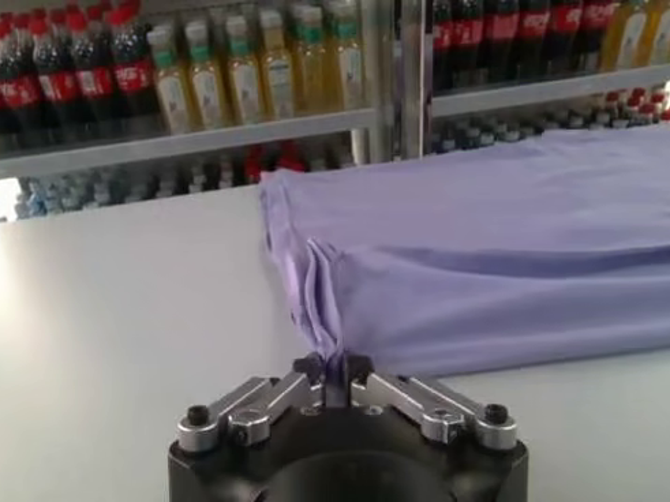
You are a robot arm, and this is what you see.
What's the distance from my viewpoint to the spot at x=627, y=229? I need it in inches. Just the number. 12.9
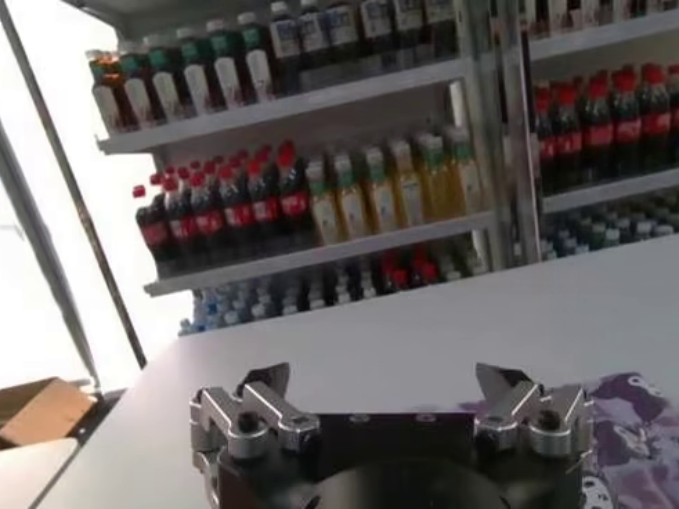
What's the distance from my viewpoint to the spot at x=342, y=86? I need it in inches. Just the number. 40.8
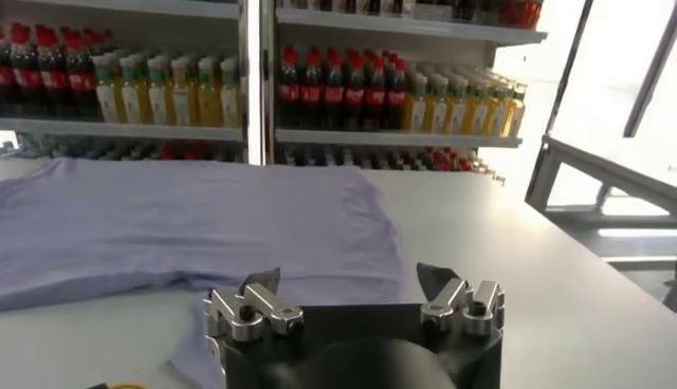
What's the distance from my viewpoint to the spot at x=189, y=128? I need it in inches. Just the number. 43.0
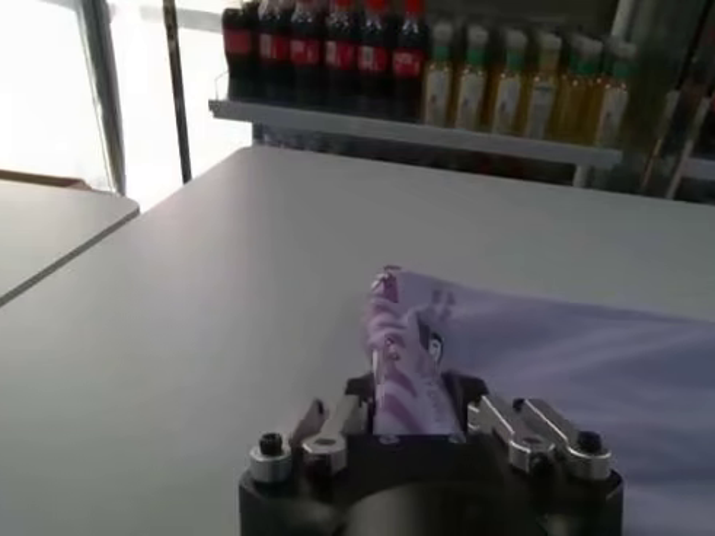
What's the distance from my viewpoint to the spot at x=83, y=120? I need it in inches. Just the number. 74.8
